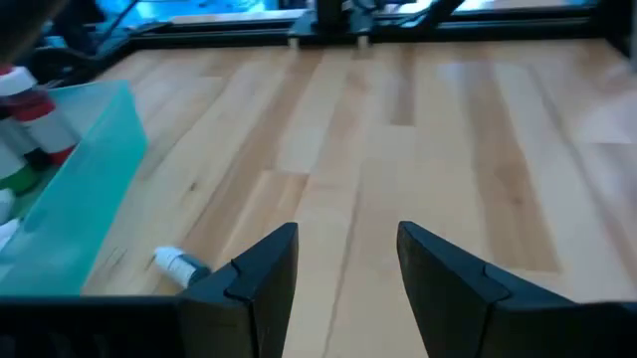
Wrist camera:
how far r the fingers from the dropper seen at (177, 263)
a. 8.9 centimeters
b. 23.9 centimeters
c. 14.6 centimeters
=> c
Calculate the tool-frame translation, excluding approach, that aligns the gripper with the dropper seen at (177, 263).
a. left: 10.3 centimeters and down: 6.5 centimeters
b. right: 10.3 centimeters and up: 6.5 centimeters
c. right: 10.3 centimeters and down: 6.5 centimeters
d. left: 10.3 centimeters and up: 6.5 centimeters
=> a
